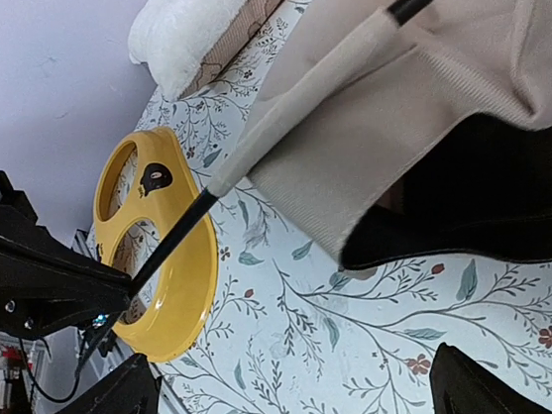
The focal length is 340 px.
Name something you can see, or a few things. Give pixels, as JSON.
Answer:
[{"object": "pole", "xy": [173, 237]}, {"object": "canvas sleeve", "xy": [369, 94]}]

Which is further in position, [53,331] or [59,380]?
[59,380]

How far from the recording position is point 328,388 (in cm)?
22.9

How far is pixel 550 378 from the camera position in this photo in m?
0.14

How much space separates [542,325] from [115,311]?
24.4 centimetres

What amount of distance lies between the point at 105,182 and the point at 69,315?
427 mm

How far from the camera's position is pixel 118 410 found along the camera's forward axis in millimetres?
74

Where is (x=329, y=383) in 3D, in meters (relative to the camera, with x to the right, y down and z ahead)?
(0.039, 0.134, 0.230)

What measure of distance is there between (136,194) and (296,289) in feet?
0.83

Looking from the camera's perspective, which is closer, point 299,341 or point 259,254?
point 299,341

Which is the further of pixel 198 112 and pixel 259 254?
pixel 198 112

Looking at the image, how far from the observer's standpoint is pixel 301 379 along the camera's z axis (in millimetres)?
244

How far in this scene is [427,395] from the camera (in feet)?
0.60

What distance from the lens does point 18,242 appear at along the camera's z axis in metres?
0.13

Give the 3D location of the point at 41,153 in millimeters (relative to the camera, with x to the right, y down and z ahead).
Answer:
(-462, -103, 549)

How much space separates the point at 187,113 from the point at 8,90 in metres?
0.37

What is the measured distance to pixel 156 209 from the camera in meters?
0.37

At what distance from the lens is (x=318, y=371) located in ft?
0.78
